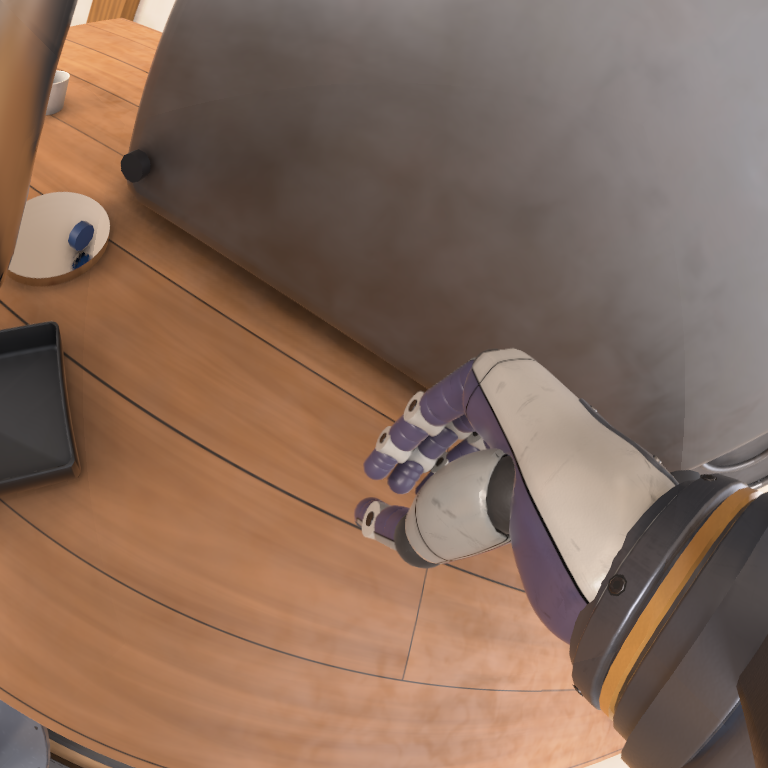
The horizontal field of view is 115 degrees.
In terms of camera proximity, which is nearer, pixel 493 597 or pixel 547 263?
pixel 547 263

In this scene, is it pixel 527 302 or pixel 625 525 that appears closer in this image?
pixel 625 525

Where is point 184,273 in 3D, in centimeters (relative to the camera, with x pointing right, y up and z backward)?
(-20.7, 11.5, -35.0)

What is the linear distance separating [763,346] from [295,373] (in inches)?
19.69

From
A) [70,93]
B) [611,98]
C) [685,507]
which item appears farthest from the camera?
[70,93]

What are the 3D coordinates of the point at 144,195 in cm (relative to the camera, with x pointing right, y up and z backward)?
(-24.9, 19.6, -31.1)

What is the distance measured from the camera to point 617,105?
176 millimetres

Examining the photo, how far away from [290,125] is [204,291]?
0.190m

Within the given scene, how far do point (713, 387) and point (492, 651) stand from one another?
15.19 inches

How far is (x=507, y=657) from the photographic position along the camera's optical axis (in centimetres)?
35.0

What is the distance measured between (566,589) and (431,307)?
306mm

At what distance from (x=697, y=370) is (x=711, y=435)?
13.9cm

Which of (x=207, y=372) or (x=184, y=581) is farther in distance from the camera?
(x=207, y=372)

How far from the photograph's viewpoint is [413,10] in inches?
6.42

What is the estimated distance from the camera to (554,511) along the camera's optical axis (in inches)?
2.85

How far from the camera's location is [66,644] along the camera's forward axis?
15.4cm

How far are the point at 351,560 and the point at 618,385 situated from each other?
322mm

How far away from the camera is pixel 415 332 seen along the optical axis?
37.4 centimetres

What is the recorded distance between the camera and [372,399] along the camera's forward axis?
0.419 m

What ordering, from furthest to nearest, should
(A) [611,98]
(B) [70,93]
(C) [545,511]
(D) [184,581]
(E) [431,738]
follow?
(B) [70,93]
(E) [431,738]
(D) [184,581]
(A) [611,98]
(C) [545,511]

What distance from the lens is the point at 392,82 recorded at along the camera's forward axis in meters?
0.206

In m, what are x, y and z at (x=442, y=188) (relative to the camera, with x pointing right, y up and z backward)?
(0.044, 0.147, -0.260)

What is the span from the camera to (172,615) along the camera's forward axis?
0.212 meters
